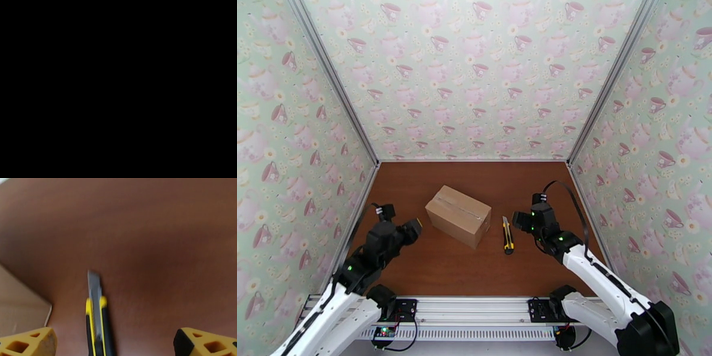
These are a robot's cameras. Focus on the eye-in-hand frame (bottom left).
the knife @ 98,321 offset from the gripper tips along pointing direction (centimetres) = 8.8
